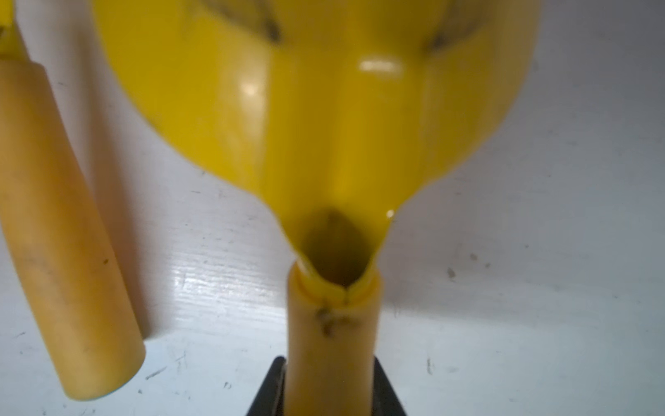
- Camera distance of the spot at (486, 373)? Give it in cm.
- About 12.6 cm
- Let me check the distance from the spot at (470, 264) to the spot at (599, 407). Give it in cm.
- About 9.9 cm
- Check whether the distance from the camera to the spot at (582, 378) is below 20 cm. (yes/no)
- Yes
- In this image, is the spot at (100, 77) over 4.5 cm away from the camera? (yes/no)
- Yes
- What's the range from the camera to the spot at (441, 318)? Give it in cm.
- About 11.9 cm
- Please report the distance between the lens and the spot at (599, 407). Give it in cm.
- About 13.4 cm
